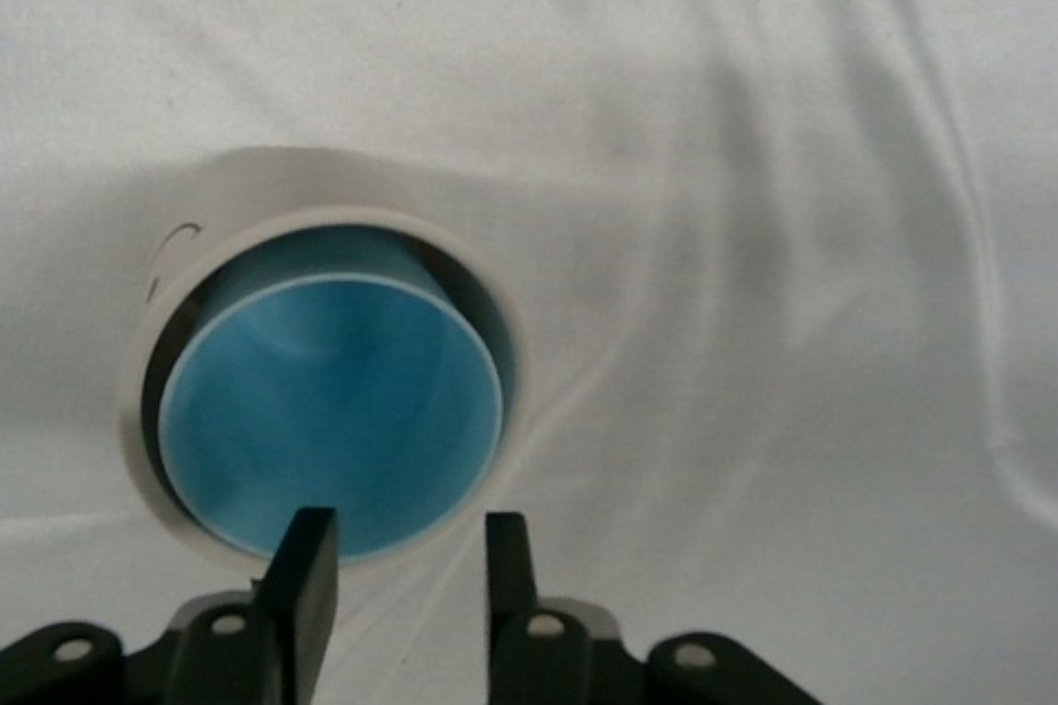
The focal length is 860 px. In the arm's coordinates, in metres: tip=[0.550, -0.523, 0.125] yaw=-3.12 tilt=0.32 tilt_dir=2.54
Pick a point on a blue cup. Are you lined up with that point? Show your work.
Blue cup: at (331, 382)
Where the gripper would land: (340, 382)
Offset right in the picture ≈ -0.002 m
Offset up in the picture ≈ -0.001 m
Picture right, in the arm's axes = (cos(yaw), sin(yaw)) = (cos(-3.12), sin(-3.12)) = (-1.000, -0.022)
Picture up, in the arm's axes = (-sin(yaw), cos(yaw)) = (0.022, -1.000)
Move = offset right × picture right + offset up × picture up = -0.002 × (-1.000, -0.022) + (-0.001) × (0.022, -1.000) = (0.002, 0.001) m
Target = tip + move = (0.550, -0.523) + (0.002, 0.001) = (0.552, -0.522) m
Distance to move = √(0.002² + 0.001²) = 0.002 m
Lined up (within 0.02 m)? 0.002 < 0.02, so yes
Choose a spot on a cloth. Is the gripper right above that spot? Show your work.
Cloth: at (755, 27)
Where the gripper would land: (340, 382)
Offset right in the picture ≈ 0.149 m
Offset up in the picture ≈ 0.100 m
Picture right, in the arm's axes = (cos(yaw), sin(yaw)) = (cos(-3.12), sin(-3.12)) = (-1.000, -0.022)
Picture up, in the arm's axes = (-sin(yaw), cos(yaw)) = (0.022, -1.000)
Move = offset right × picture right + offset up × picture up = 0.149 × (-1.000, -0.022) + 0.100 × (0.022, -1.000) = (-0.147, -0.103) m
Target = tip + move = (0.550, -0.523) + (-0.147, -0.103) = (0.403, -0.626) m
Distance to move = √((-0.147)² + (-0.103)²) = 0.179 m
Lined up (within 0.02 m)? 0.179 ≥ 0.02, so no
